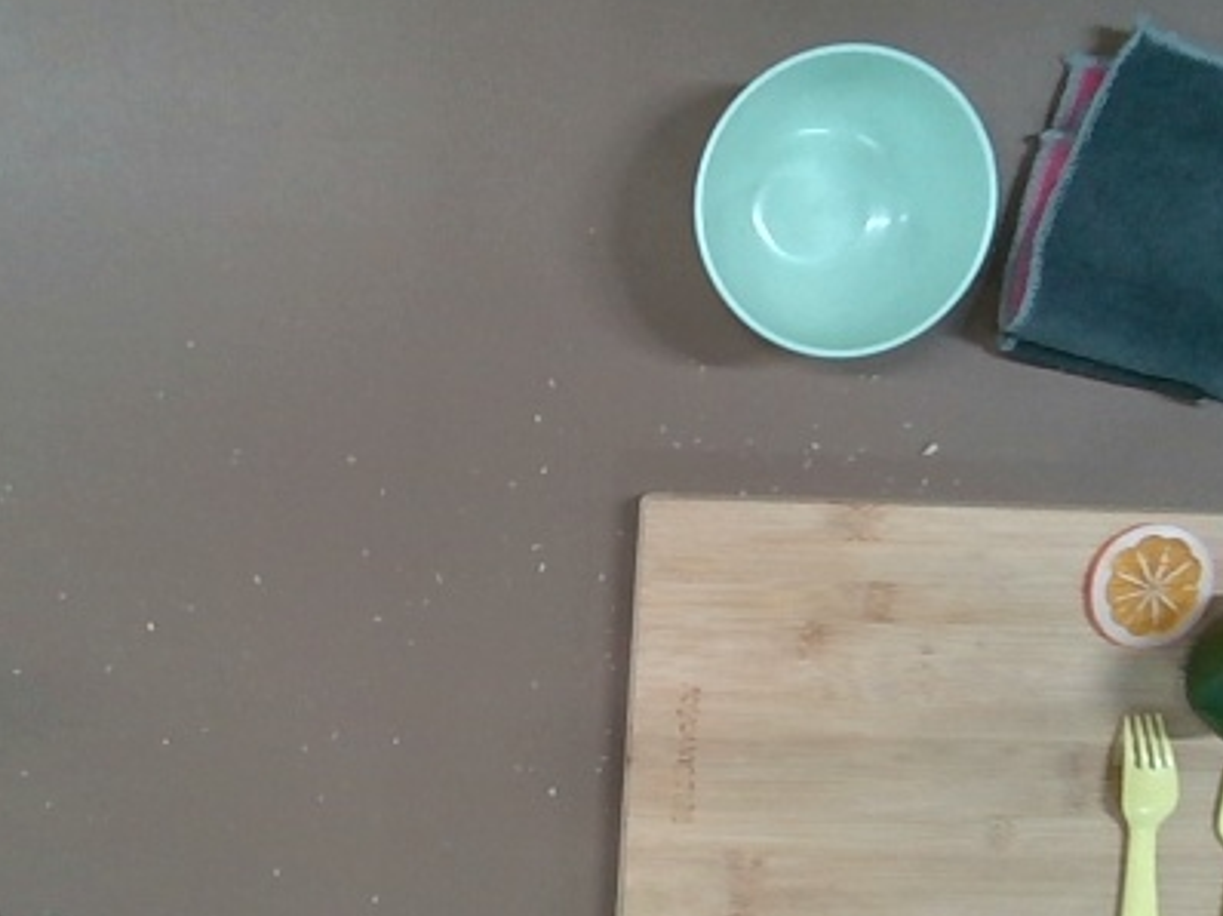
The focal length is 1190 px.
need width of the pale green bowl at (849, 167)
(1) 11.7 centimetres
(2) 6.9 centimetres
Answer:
(1)
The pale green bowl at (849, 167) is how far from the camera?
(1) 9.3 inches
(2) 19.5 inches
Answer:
(2)
